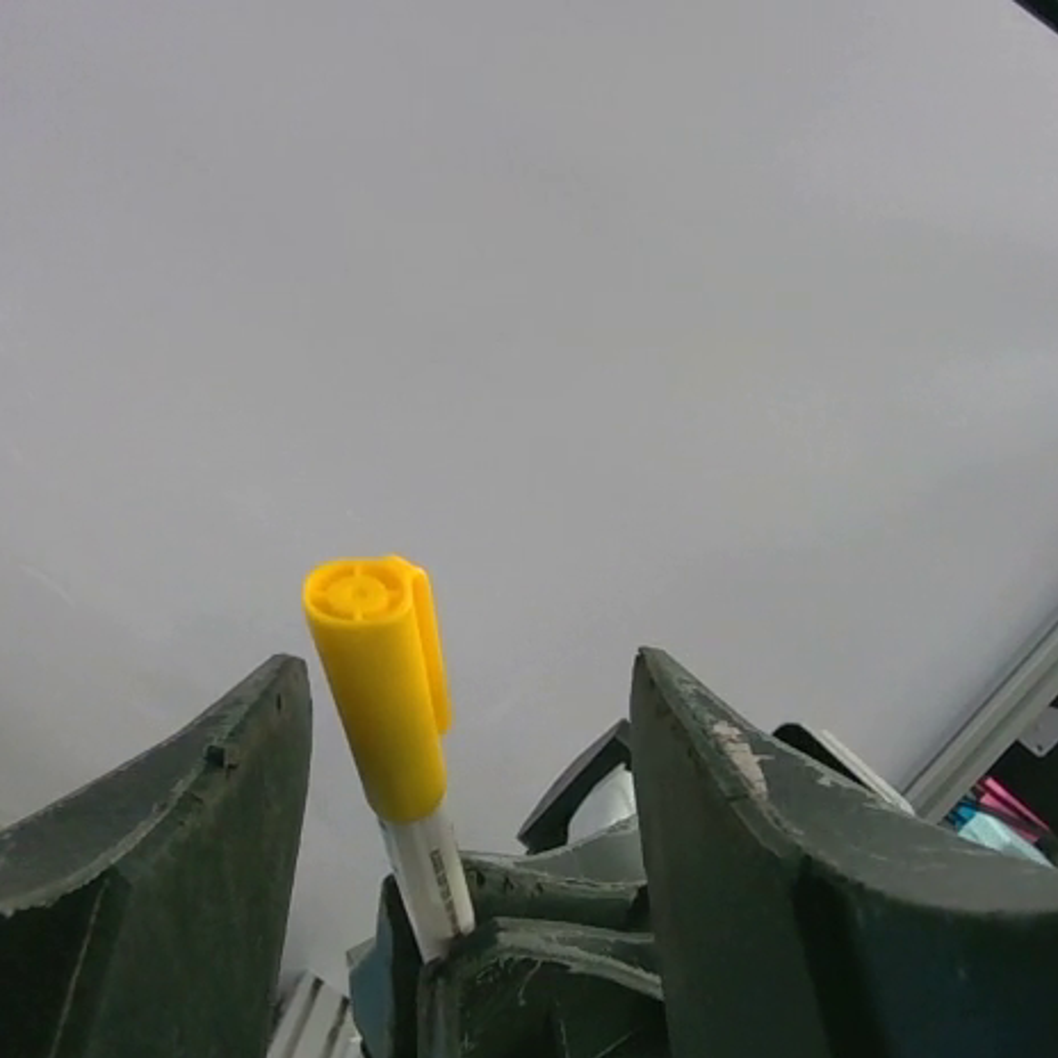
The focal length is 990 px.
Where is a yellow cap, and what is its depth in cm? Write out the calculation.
Position in the image: (368, 593)
Opposite edges: (333, 699), (442, 676)
Span in pixels = sqrt((442 - 333)^2 + (699 - 676)^2) = 111 px
Physical span: about 1.2 cm
Distance = focal length * physical span / span in pixels = 990 * 1.2 / 111 = 10.7 cm
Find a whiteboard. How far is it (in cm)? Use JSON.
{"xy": [730, 318], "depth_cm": 71.9}
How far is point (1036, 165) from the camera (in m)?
0.679
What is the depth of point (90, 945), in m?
0.067
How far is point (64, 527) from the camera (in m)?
0.803
